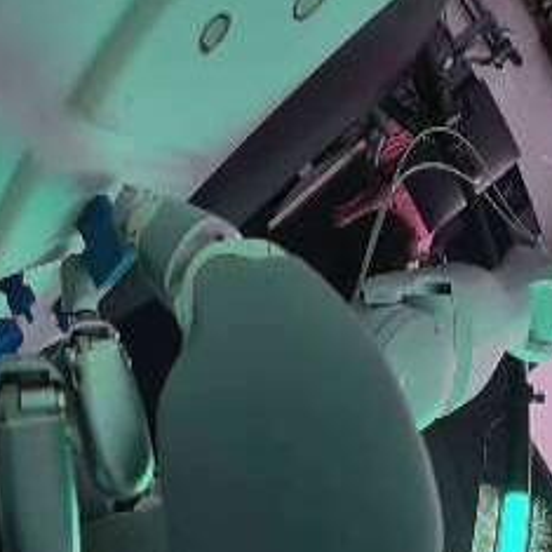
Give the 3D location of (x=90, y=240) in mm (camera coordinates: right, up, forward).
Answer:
(-73, 13, 112)

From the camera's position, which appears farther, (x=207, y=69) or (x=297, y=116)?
(x=297, y=116)

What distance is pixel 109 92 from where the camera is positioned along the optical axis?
7.8 cm

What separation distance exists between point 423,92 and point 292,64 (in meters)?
0.50

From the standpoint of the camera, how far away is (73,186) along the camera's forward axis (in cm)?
10.1

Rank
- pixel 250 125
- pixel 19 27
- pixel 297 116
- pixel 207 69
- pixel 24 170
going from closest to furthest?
pixel 19 27 → pixel 24 170 → pixel 207 69 → pixel 250 125 → pixel 297 116

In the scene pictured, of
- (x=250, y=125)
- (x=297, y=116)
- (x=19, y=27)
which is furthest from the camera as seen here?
(x=297, y=116)

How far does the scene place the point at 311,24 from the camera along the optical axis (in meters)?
0.14

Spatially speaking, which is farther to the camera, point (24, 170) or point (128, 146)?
point (128, 146)

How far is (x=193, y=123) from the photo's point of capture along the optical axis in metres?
0.14

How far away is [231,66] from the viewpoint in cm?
12.1

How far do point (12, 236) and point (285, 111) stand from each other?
20.8cm

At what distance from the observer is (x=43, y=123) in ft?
0.23

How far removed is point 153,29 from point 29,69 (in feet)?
0.11

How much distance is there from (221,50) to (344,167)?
56.89 inches

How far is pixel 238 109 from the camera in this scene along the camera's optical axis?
0.17 m

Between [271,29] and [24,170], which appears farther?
[271,29]

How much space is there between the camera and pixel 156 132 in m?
0.12

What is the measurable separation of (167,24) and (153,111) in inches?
1.34

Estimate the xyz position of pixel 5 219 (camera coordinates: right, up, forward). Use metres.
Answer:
(-0.087, 0.018, 0.079)

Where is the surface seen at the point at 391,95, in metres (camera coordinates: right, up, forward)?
(0.229, 0.267, 0.573)

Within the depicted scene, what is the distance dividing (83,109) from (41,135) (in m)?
0.01

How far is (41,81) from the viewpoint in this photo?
59mm
